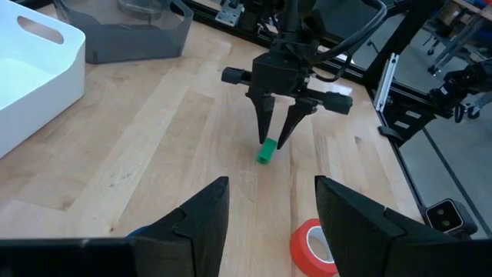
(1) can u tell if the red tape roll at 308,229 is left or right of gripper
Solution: Going by the photo, right.
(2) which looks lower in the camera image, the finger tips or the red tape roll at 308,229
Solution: In the camera image, the red tape roll at 308,229 appears lower than the finger tips.
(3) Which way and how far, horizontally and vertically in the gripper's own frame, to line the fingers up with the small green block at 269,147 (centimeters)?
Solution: Move 2.0 cm right and 7.7 cm down.
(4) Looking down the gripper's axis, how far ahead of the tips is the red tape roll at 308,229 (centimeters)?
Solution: 13.2 cm forward.
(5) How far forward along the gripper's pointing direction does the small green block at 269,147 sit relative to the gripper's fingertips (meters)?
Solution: 0.240 m.
